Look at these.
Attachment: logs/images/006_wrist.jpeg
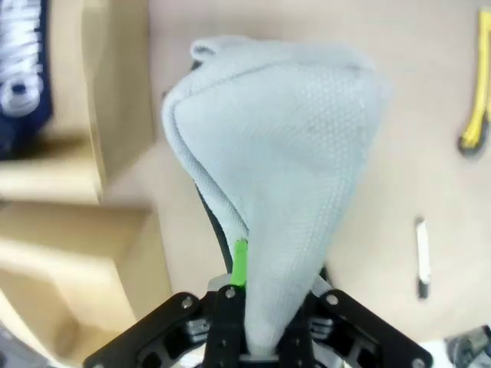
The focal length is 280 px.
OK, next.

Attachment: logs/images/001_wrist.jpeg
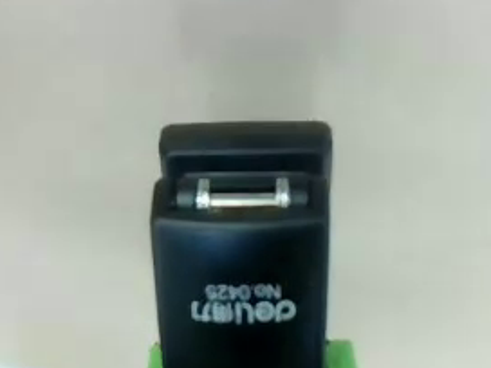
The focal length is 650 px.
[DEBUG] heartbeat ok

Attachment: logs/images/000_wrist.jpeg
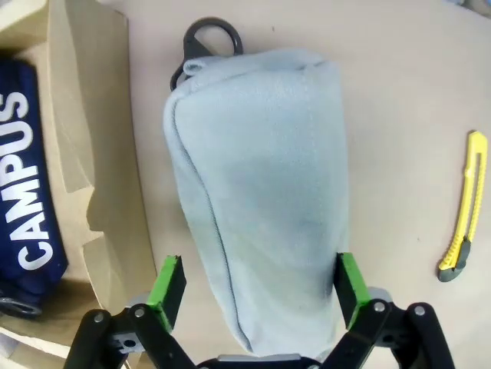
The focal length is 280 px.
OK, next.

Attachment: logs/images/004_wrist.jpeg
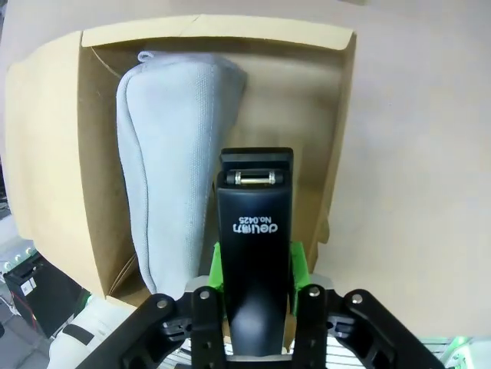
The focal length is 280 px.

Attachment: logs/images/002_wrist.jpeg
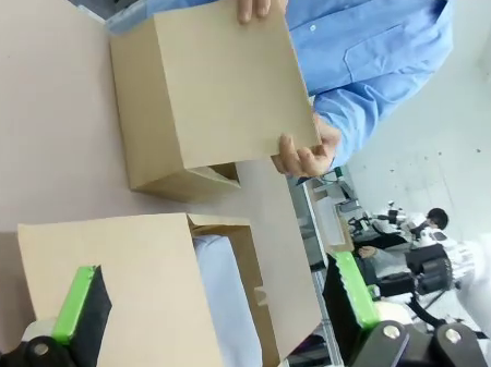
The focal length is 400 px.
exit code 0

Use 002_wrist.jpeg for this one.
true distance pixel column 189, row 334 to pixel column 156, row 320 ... 4.5 centimeters.
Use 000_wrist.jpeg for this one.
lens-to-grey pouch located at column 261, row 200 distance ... 12.3 centimeters.
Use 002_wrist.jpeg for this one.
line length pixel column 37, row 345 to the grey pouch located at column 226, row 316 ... 39.6 centimeters.
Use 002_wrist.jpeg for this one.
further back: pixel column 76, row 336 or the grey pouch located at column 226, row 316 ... The grey pouch located at column 226, row 316.
